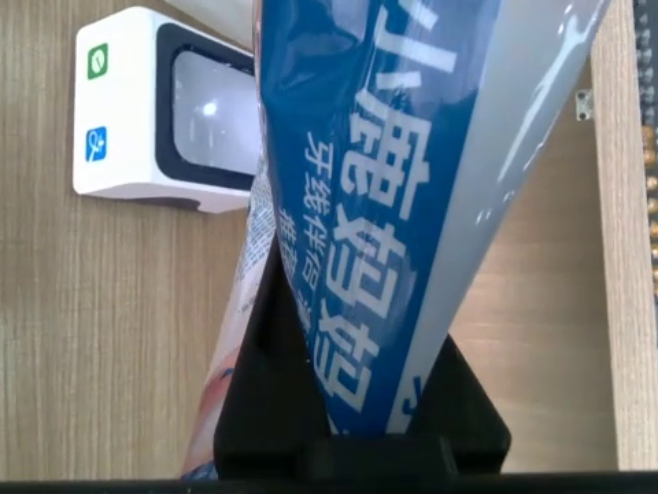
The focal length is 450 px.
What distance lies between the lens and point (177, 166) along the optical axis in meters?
0.246

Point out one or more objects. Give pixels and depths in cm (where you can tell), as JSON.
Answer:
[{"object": "white barcode scanner", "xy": [169, 131], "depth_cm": 24.0}, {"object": "packet", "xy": [399, 206]}]

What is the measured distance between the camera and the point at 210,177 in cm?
27.0

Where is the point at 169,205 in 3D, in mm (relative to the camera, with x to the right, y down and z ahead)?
(-104, -27, 282)

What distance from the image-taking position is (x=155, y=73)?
23.2cm

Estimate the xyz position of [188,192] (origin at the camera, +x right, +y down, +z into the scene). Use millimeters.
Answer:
(-86, -33, 266)

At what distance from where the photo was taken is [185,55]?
0.837 ft

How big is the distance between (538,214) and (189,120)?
340mm

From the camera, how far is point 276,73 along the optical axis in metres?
0.066

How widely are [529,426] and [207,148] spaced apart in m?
0.377

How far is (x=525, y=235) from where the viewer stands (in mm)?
449

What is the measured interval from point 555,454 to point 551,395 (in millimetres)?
51

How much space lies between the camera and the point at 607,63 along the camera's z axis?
30.6cm

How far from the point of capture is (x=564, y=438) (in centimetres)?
40.6

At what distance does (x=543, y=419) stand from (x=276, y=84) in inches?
17.55
